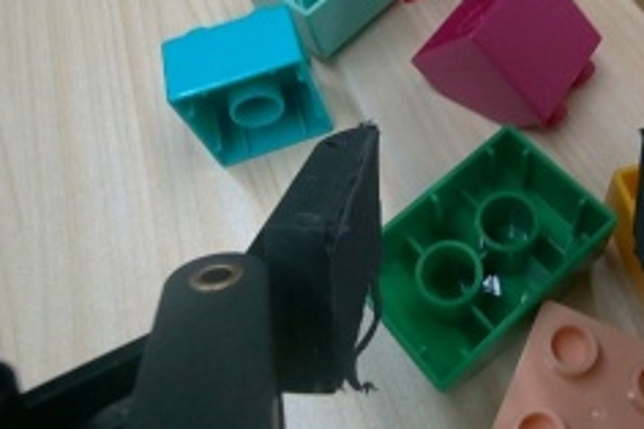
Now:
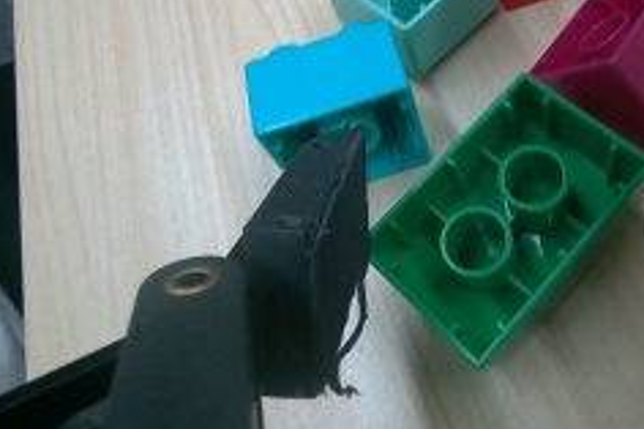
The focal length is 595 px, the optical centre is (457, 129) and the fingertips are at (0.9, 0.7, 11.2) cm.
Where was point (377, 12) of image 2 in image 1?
[284, 0]
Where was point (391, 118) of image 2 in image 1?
[295, 91]
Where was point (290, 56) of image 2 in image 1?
[204, 35]
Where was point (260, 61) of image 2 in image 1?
[177, 40]
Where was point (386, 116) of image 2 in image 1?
[289, 88]
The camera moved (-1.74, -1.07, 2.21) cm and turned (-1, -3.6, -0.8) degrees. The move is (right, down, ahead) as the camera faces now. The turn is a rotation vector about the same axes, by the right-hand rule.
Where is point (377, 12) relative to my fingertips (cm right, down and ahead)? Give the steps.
In image 1: (284, 0)
Lens distortion: small
With the camera's turn undone = (284, 0) rotated by (1, 3.6, 0.8) degrees = (325, -11)
Parallax in x = 325 - 377 = -52 px
Pixels from centre = 325 - 457 = -132 px
Depth = (focal length * move right - pixels from centre * move ahead) / parallax = (595 * (-1.74) - (-132) * 2.21) / (-52) = (-1035.3 - (-291.72)) / (-52) = -743.58 / (-52) = 14.3 cm
Right of the camera = (x - centre x) * depth / focal length = (377 - 457) * 14.3 / 595 = -1.9 cm
Down from the camera = (y - centre y) * depth / focal length = (12 - 129) * 14.3 / 595 = -2.8 cm
Offset = (right, down, depth) - fingertips = (-1.9, -2.8, 14.3) - (0.9, 0.7, 11.2) = (-2.8, -3.5, 3.1) cm
If I closed now, would that point be between the fingertips? no
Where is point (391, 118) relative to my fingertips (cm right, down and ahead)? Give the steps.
In image 1: (295, 91)
Lens distortion: small
With the camera's turn undone = (295, 91) rotated by (1, 3.6, 0.8) degrees = (335, 79)
Parallax in x = 335 - 391 = -56 px
Pixels from centre = 335 - 457 = -122 px
Depth = (focal length * move right - pixels from centre * move ahead) / parallax = (595 * (-1.74) - (-122) * 2.21) / (-56) = (-1035.3 - (-269.62)) / (-56) = -765.68 / (-56) = 13.7 cm
Right of the camera = (x - centre x) * depth / focal length = (391 - 457) * 13.7 / 595 = -1.5 cm
Down from the camera = (y - centre y) * depth / focal length = (118 - 129) * 13.7 / 595 = -0.3 cm
Offset = (right, down, depth) - fingertips = (-1.5, -0.3, 13.7) - (0.9, 0.7, 11.2) = (-2.4, -1.0, 2.5) cm
If I closed now, would that point be between the fingertips? no
